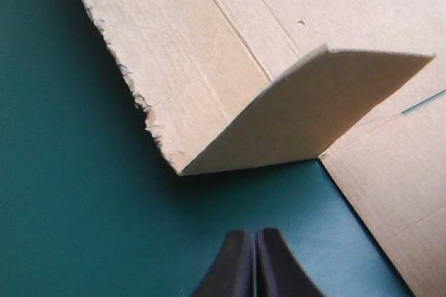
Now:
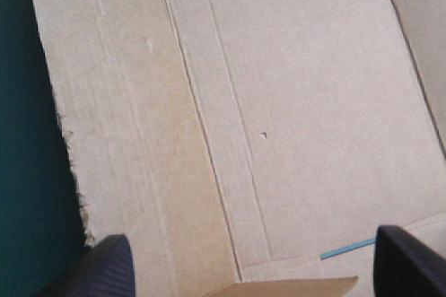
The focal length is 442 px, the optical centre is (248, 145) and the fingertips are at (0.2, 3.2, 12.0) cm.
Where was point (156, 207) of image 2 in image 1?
[203, 80]
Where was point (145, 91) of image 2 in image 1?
out of view
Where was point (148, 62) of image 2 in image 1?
out of view
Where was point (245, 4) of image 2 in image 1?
out of view
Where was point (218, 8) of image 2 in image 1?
out of view
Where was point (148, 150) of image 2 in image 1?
[183, 38]
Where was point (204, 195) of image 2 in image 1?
[253, 79]
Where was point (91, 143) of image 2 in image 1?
[123, 29]
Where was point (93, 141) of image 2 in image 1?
[126, 27]
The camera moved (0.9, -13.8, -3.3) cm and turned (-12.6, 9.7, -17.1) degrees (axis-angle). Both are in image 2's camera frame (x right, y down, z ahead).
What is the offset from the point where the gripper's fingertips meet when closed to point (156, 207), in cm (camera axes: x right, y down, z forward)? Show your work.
Same point in image 1: (203, 80)
Lens distortion: small
Without the rotation = (203, 80) rotated by (12.6, -9.7, 17.1) degrees = (160, -50)
Parallax in y = -50 - 207 = -257 px
Pixels from centre = -50 - 145 = -195 px
Depth = (focal length · move down - pixels from centre · move ahead) / parallax = (442 · (-13.8) - (-195) · (-3.3)) / (-257) = (-6099.6 - 643.5) / (-257) = -6743.1 / (-257) = 26.2 cm
Right of the camera = (x - centre x) · depth / focal length = (156 - 248) · 26.2 / 442 = -5.5 cm
Down from the camera = (y - centre y) · depth / focal length = (207 - 145) · 26.2 / 442 = 3.7 cm
Offset = (right, down, depth) - fingertips = (-5.5, 3.7, 26.2) - (0.2, 3.2, 12.0) = (-5.7, 0.5, 14.2) cm
If I closed now, would that point be between the fingertips? no
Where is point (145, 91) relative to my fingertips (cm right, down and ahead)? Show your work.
Same point in image 1: out of view, so can't triangulate
Depth ≈ 28.7 cm
Right of the camera = (x - centre x) · depth / focal length = (145 - 248) · 28.7 / 442 = -6.7 cm
Down from the camera = (y - centre y) · depth / focal length = (91 - 145) · 28.7 / 442 = -3.5 cm
Offset = (right, down, depth) - fingertips = (-6.7, -3.5, 28.7) - (0.2, 3.2, 12.0) = (-6.9, -6.7, 16.7) cm
If I closed now, would that point be between the fingertips? no
